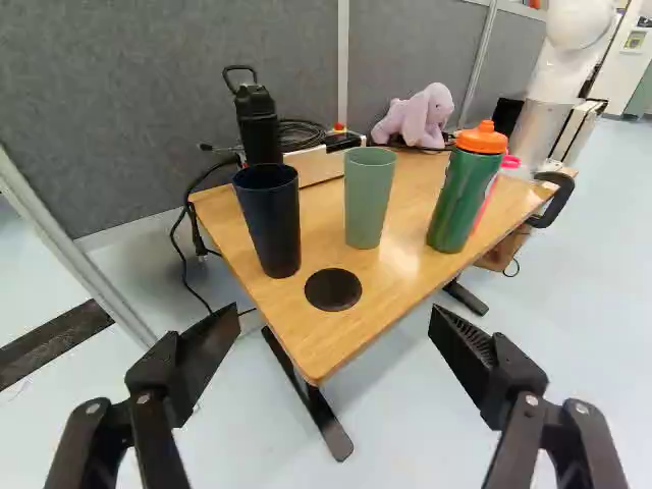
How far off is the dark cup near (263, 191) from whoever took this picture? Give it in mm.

The depth is 294 millimetres.

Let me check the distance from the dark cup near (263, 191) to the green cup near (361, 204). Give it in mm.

Straight line: 169 millimetres.

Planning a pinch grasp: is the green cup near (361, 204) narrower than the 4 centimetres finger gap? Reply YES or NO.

NO

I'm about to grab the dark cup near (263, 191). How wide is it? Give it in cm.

It measures about 7.3 centimetres.

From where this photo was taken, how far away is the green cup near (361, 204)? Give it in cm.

The green cup near (361, 204) sits about 40.2 centimetres away.

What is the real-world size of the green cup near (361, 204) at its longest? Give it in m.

Somewhere around 0.179 metres.

